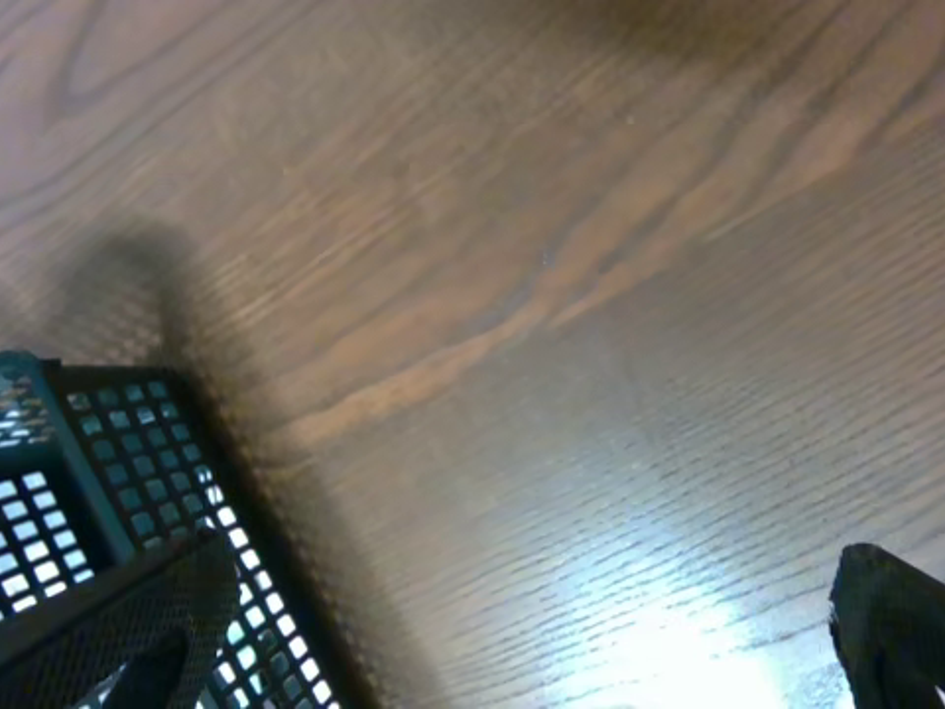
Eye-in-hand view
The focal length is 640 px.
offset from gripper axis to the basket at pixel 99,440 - left by 7.4 inches; down by 3.0 inches
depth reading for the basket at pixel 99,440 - 10.8 inches
